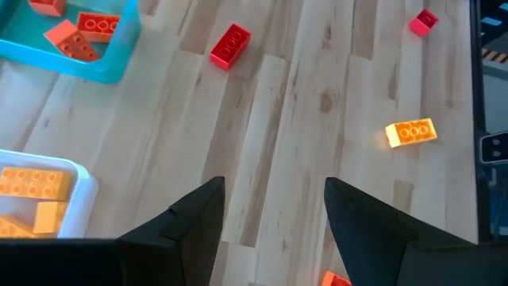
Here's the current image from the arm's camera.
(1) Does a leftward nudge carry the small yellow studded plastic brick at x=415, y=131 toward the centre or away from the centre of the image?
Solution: toward the centre
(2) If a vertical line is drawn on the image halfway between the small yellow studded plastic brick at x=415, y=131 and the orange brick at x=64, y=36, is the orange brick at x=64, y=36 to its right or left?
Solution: left
